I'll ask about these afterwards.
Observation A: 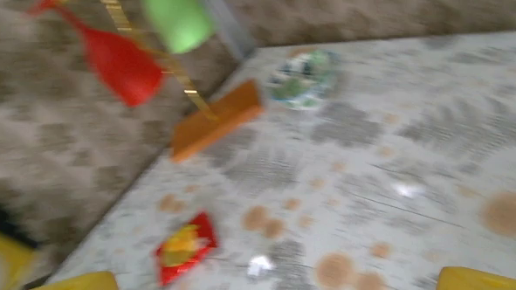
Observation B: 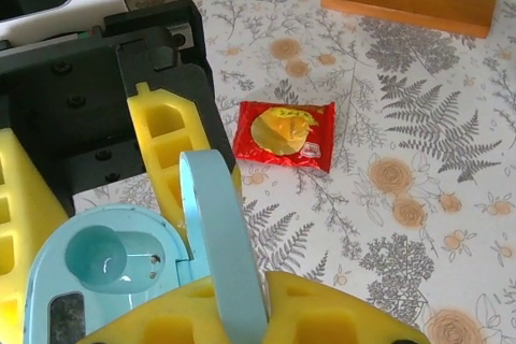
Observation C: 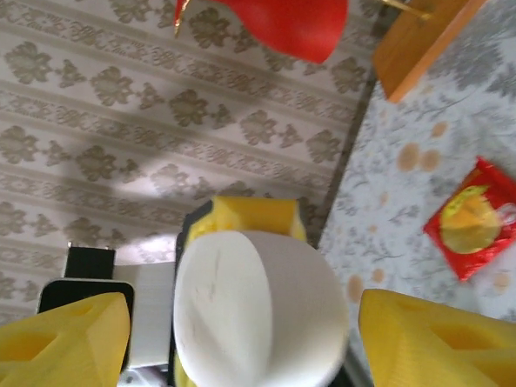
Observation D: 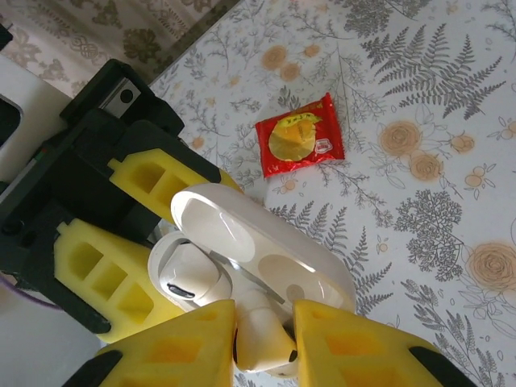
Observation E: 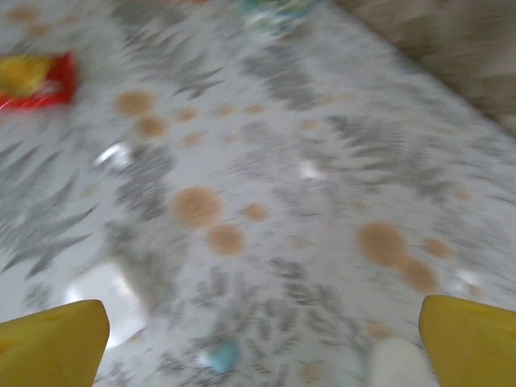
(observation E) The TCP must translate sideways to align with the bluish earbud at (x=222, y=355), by 1 inch to the left.
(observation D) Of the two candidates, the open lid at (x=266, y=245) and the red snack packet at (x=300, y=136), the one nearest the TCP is the open lid.
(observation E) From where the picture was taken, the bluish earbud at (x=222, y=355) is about 8 inches away.
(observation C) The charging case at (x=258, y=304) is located 1 inch from the end effector's fingertips.
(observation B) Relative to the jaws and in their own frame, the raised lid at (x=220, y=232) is 0 inches to the left, 1 inch up and 0 inches back.
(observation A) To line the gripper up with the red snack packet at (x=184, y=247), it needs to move 5 inches to the left.
